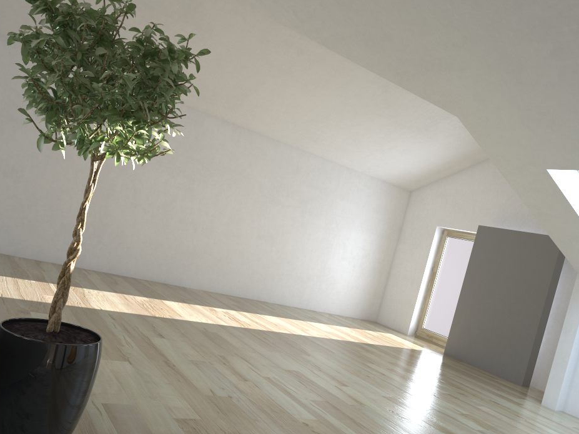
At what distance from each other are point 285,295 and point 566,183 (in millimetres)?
5768

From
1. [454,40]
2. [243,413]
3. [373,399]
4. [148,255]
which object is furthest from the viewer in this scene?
[148,255]

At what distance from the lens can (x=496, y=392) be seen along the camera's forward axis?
6.64 metres

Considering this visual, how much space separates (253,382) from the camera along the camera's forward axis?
4468mm

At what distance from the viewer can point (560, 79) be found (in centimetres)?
409

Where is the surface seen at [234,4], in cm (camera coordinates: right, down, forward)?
(-62, -245, 673)

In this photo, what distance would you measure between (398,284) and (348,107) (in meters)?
4.01

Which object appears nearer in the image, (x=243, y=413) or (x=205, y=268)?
(x=243, y=413)

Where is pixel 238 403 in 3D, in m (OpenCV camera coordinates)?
(-0.36, 1.31, 3.85)

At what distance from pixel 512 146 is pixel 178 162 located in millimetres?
5343

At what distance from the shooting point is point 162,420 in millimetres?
3209

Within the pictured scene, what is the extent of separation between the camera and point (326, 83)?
802 cm

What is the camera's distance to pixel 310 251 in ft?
33.5

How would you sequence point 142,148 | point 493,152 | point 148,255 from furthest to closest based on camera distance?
1. point 148,255
2. point 493,152
3. point 142,148

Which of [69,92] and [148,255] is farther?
[148,255]

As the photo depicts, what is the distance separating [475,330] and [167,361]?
226 inches

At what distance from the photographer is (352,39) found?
17.6 feet

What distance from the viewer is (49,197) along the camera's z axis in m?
8.10

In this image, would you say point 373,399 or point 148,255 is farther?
point 148,255

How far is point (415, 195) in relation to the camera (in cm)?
1110

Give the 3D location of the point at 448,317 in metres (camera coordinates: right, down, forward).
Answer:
(2.90, 1.83, 9.80)

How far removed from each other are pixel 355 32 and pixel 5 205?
5354 mm

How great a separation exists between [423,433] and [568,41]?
3.05 meters
